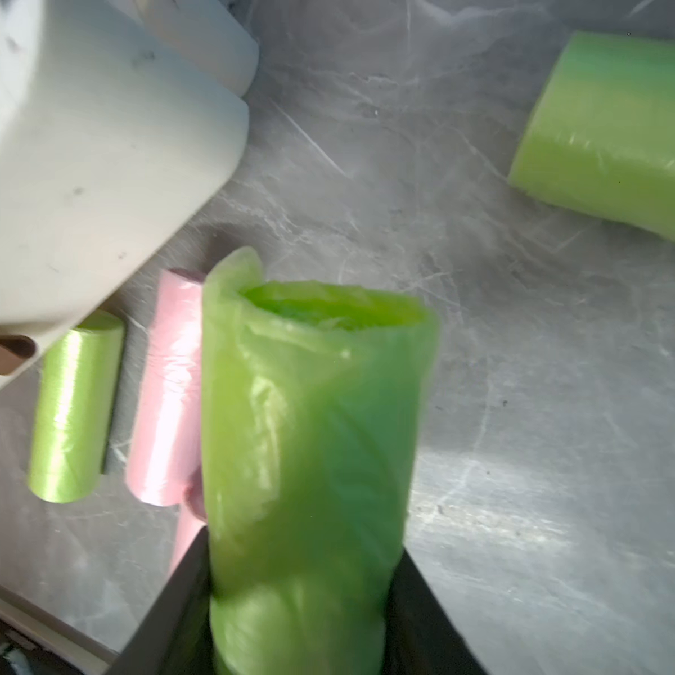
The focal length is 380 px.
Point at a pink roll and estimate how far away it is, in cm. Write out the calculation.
Position in the image: (166, 444)
Endpoints: (157, 504), (194, 274)
Size in pixels = √((194 − 157)² + (504 − 274)²) = 233 px
Real size ≈ 12.9 cm
Depth = focal length × real size / size in pixels = 380 × 12.9 / 233 = 21.0 cm
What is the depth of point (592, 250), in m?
0.158
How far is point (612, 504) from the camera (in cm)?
16.2
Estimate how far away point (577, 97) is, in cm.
11.9
